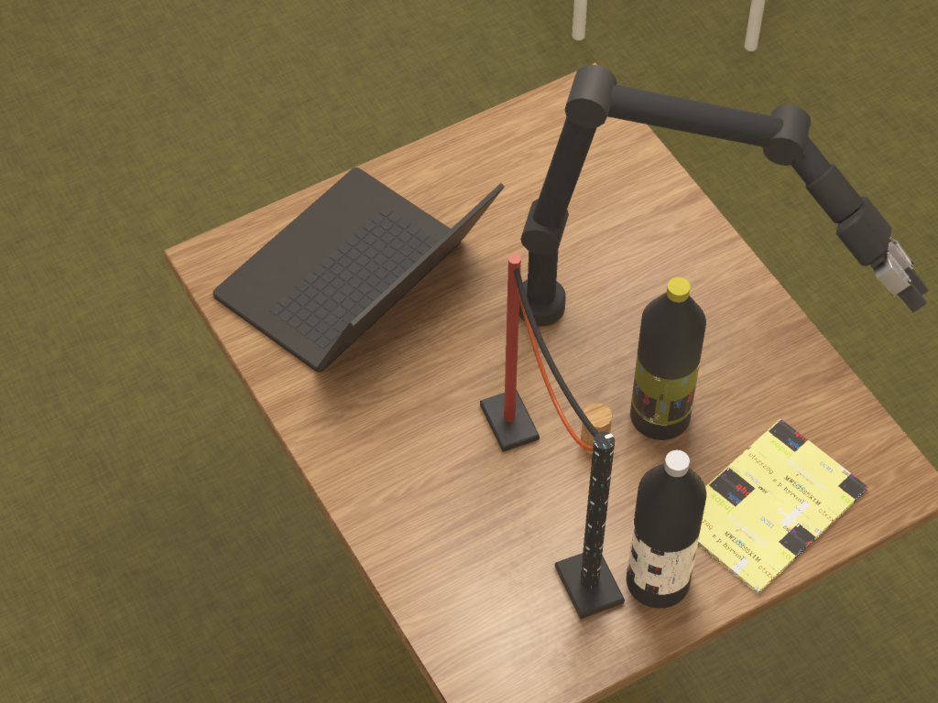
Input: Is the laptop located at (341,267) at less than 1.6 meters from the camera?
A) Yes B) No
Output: B
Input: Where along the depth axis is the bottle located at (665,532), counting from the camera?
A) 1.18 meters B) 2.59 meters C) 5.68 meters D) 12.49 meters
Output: B
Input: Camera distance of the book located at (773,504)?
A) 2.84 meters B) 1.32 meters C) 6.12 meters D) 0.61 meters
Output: A
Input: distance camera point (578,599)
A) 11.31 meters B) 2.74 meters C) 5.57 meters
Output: B
